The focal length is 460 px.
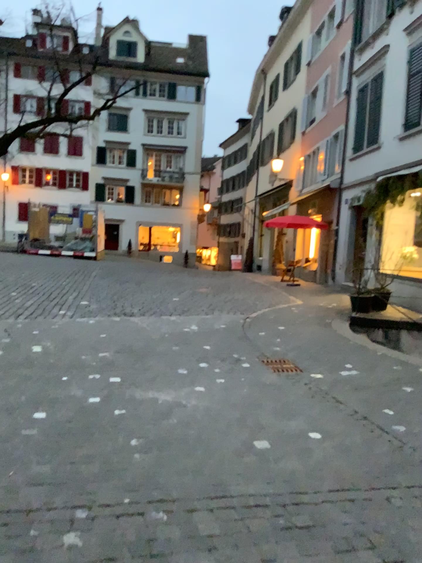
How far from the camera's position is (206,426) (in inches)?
135

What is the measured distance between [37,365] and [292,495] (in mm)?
2949

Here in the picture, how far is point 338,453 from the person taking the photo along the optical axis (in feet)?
10.3

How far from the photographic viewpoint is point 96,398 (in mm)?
3830

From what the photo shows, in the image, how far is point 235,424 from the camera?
139 inches

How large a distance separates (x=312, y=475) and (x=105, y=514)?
4.15 feet

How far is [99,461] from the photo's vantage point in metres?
2.73

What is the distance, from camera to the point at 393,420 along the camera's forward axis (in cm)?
385

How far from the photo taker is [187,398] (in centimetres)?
405

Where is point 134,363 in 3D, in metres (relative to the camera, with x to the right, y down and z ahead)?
(-0.82, 0.94, 4.97)

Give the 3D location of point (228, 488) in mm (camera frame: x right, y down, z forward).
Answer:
(102, 1181, 2561)

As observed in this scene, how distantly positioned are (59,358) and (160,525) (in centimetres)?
299

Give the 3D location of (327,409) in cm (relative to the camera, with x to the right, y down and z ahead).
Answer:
(103, 117, 403)

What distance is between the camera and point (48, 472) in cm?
256

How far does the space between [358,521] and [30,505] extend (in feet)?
5.36

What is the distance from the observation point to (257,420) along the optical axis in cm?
366
